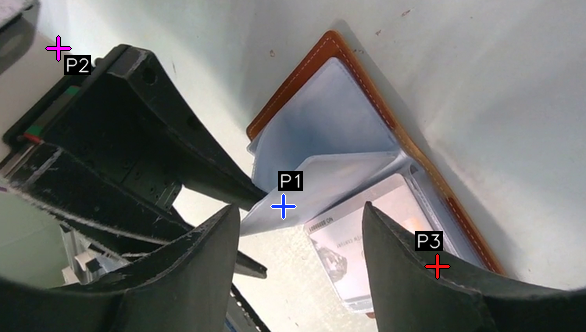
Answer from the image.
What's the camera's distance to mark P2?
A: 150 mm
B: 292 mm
A
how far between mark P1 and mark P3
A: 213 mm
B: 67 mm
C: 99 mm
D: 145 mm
C
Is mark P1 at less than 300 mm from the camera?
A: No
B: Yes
B
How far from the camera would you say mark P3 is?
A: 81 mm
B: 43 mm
A
